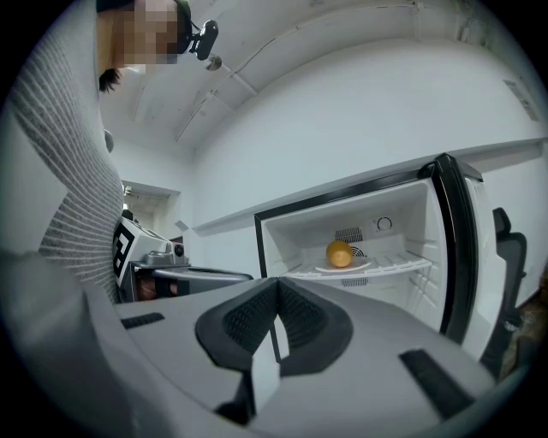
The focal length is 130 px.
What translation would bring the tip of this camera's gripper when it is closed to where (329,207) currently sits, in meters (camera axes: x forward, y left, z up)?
(0.146, -0.113, 0.068)

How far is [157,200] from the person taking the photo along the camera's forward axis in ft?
8.84

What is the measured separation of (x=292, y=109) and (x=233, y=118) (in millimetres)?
1122

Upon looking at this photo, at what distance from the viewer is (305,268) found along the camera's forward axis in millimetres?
400

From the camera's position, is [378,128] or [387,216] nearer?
[387,216]

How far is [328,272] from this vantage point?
286 millimetres

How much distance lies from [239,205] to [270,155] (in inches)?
23.71

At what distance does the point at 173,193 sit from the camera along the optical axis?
2059mm

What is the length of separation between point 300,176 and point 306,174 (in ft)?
0.15

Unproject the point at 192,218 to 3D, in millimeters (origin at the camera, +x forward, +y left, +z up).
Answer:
(2053, 1511, -67)

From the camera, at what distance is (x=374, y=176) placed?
2.477ft

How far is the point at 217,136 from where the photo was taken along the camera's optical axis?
1.90 meters

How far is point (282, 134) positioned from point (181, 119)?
2159 mm

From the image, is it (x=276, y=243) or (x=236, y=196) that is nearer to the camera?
(x=276, y=243)

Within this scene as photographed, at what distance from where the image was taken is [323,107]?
2.974 feet

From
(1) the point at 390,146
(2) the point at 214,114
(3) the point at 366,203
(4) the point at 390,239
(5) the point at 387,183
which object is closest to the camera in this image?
(5) the point at 387,183

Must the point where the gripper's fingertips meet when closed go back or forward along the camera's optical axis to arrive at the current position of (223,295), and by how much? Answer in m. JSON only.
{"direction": "back", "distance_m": 0.037}

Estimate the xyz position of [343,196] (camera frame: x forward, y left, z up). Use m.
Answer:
(0.234, -0.129, 0.036)

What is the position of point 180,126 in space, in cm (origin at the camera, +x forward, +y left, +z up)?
(185.8, 188.2, 172.2)

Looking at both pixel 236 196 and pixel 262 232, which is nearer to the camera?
pixel 262 232

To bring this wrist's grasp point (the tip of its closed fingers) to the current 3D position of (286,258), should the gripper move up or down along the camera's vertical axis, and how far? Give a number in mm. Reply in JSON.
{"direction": "down", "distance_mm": 83}

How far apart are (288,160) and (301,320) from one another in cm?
112.0

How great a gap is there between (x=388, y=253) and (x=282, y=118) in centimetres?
141.9

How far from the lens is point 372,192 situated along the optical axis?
0.20 m

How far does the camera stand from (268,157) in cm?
118.6

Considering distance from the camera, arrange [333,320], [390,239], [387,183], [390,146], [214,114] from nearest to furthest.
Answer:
[333,320] < [387,183] < [390,239] < [390,146] < [214,114]

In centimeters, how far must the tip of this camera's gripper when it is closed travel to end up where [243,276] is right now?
3.9
